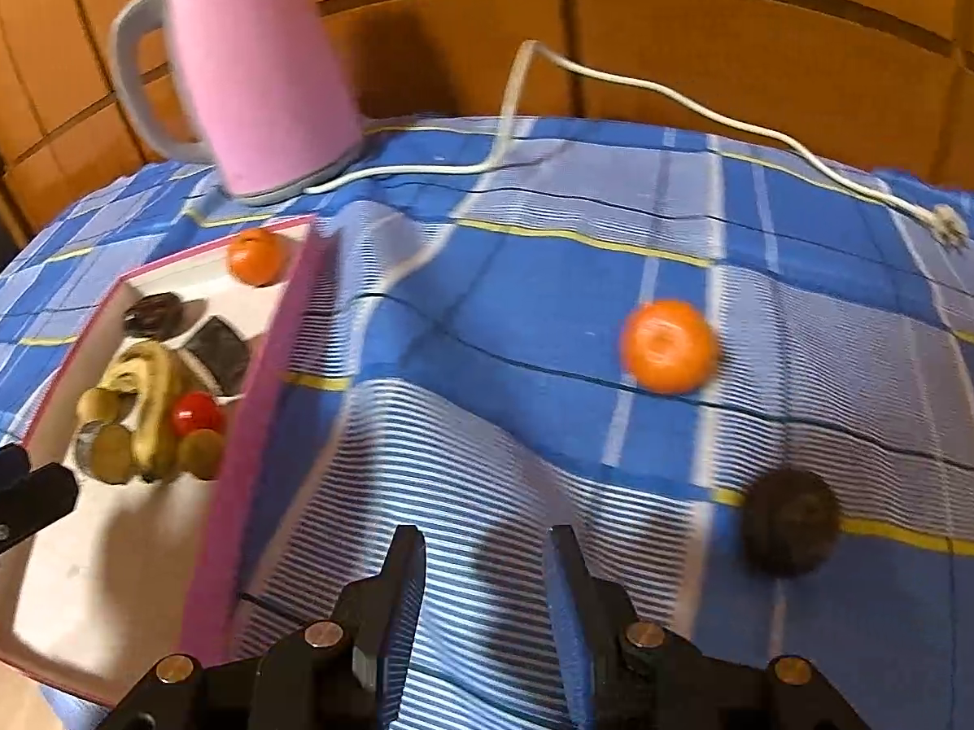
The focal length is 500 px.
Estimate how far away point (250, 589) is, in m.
0.173
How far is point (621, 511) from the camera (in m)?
0.184
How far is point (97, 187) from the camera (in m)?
0.752
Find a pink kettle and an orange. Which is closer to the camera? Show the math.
Pink kettle: at (260, 85), depth: about 31.1 cm
Orange: at (667, 342), depth: about 19.8 cm
Comparison: 19.8 < 31.1
Answer: orange
